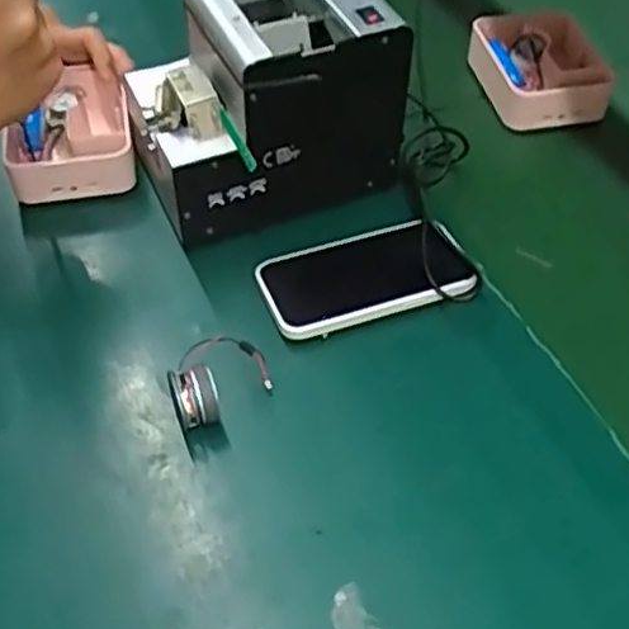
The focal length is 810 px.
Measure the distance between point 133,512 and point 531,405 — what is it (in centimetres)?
25.7

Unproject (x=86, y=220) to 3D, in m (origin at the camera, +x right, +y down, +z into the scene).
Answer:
(-0.183, -0.076, 0.647)

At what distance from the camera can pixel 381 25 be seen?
1.781 ft

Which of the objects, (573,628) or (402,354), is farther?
(402,354)

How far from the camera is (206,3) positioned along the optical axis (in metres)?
0.573

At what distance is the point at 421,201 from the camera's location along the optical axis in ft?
2.080

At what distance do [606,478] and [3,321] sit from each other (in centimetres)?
41.3

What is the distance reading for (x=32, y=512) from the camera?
47.6cm

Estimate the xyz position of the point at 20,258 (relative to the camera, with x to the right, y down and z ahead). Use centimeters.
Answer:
(-22.2, -4.3, 60.7)

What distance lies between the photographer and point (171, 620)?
432 millimetres

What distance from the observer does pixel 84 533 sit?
466 mm

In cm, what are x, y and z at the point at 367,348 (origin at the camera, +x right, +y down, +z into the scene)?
(3.6, 2.3, 55.5)

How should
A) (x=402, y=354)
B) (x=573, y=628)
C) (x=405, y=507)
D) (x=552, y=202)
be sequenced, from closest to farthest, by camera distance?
(x=573, y=628)
(x=405, y=507)
(x=402, y=354)
(x=552, y=202)

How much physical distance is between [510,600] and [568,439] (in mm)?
113

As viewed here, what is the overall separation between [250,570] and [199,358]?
128mm

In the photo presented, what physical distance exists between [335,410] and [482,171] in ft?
1.108

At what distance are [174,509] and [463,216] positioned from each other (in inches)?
16.72

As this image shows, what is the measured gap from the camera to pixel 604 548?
44.5 cm

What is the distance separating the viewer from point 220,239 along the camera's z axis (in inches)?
24.02

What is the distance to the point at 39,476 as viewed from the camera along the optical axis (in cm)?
50.2

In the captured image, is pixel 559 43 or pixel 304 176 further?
pixel 559 43

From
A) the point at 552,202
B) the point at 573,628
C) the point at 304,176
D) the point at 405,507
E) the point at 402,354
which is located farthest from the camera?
the point at 552,202
